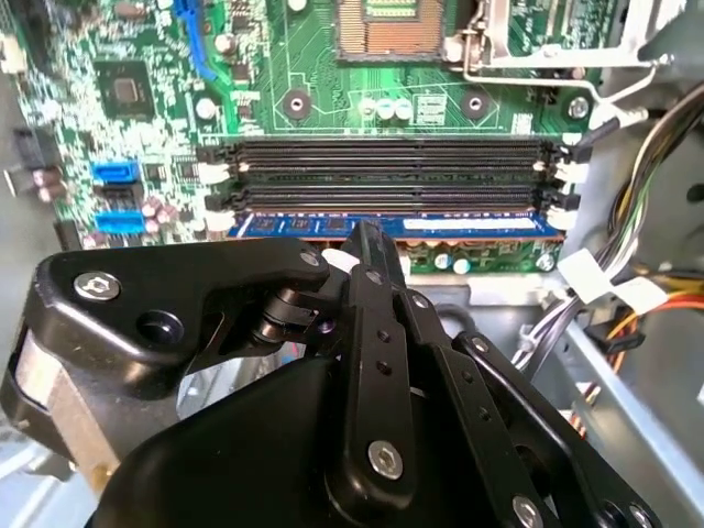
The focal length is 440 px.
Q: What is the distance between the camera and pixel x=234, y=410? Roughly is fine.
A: 7 cm
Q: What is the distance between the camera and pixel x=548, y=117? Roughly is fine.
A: 18 cm
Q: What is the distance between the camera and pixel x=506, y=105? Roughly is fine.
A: 18 cm
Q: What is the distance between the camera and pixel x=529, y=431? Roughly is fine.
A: 10 cm
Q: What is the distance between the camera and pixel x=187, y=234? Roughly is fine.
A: 21 cm
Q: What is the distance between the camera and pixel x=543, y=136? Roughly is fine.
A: 18 cm
